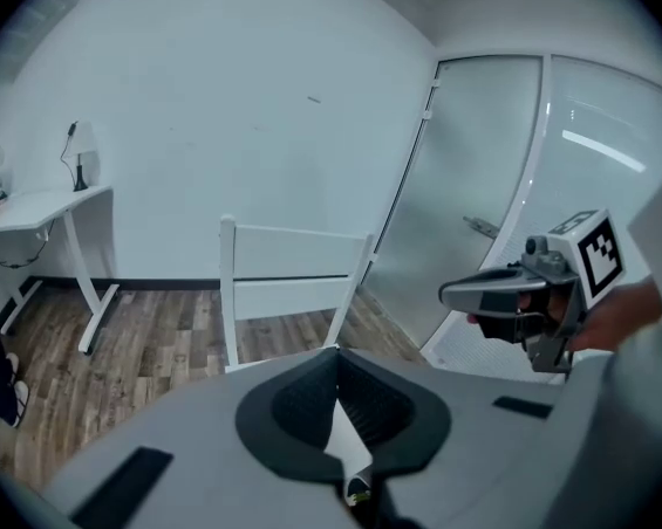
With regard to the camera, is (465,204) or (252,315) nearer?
(252,315)

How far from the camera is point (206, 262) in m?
1.16

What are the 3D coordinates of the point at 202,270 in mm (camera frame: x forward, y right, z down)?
(1175, -975, 52)

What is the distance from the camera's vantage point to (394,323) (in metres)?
1.53

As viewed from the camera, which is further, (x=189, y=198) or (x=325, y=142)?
(x=325, y=142)

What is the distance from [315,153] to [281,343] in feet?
4.23

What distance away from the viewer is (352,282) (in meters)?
0.52

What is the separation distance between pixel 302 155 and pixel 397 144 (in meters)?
0.85

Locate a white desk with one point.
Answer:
(36, 208)

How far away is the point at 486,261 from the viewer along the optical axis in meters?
0.89

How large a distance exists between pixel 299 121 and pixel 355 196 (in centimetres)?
71.1

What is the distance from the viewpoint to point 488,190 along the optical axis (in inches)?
33.98

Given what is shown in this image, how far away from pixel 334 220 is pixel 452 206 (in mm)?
923

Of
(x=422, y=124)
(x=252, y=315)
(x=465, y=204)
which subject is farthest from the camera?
(x=422, y=124)

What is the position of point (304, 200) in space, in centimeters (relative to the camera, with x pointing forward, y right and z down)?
(124.7, -19.9, -46.9)

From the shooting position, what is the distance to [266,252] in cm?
36.0

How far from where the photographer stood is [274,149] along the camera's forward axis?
3.201 ft

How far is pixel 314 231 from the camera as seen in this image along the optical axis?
55.85 inches
